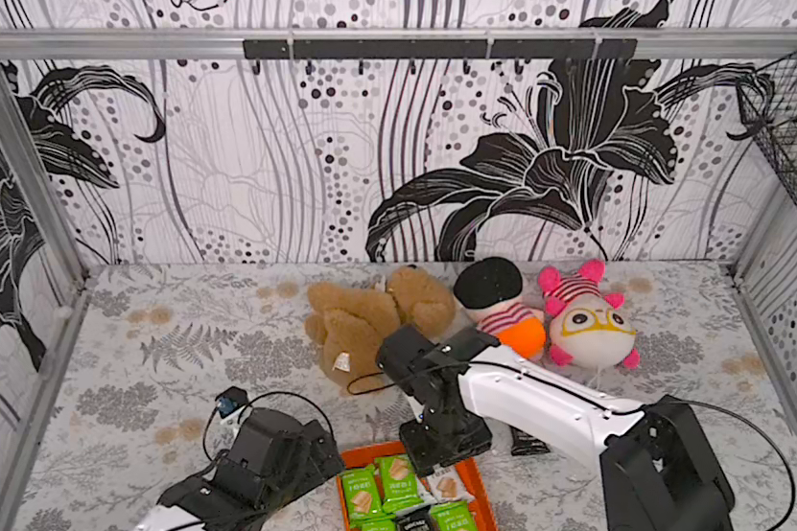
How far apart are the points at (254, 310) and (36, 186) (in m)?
0.389
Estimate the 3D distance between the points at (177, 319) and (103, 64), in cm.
40.6
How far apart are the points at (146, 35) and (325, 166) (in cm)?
31.9
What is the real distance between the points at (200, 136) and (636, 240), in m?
0.757
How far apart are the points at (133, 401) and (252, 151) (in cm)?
42.5
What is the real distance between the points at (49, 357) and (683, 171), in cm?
109.0
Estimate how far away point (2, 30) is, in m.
0.931
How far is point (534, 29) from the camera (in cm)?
94.9
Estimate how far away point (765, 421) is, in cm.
104.1
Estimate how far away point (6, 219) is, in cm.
105.3
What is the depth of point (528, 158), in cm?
111.2
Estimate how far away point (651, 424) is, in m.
0.584
